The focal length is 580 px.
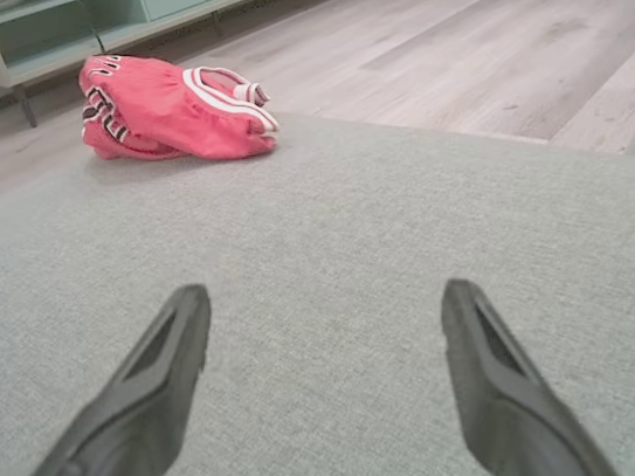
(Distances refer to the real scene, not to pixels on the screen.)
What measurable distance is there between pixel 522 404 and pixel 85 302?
0.930 ft

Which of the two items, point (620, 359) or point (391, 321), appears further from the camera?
point (391, 321)

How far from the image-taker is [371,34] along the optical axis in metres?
2.157

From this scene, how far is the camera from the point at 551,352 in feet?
0.722

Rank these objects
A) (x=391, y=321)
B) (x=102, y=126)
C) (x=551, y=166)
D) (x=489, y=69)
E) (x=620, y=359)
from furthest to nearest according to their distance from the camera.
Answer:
(x=489, y=69), (x=102, y=126), (x=551, y=166), (x=391, y=321), (x=620, y=359)

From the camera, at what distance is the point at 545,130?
126.4 cm

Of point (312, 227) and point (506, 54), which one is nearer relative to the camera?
point (312, 227)

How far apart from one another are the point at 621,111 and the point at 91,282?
50.72 inches

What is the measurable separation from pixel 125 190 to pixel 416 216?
9.21 inches

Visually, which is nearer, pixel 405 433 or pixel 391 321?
pixel 405 433

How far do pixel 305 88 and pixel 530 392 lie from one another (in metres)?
1.752

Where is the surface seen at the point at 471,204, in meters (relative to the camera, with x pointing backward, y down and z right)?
(-0.327, -0.019, 0.088)

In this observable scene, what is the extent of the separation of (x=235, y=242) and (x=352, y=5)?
8.430 ft

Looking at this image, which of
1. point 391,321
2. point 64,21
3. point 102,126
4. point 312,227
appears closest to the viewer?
point 391,321

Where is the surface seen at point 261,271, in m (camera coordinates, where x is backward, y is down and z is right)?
(-0.304, 0.018, -0.030)

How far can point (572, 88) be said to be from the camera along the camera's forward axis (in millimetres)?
1442

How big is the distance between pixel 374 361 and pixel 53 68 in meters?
1.947

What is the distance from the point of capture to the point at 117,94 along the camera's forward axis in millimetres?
448

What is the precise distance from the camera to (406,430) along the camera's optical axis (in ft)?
0.669

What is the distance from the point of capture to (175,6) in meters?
2.176

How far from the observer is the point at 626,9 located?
1930 mm

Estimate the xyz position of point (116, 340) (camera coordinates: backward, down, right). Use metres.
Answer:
(-0.281, 0.051, -0.099)

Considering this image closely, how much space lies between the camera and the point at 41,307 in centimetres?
32.2
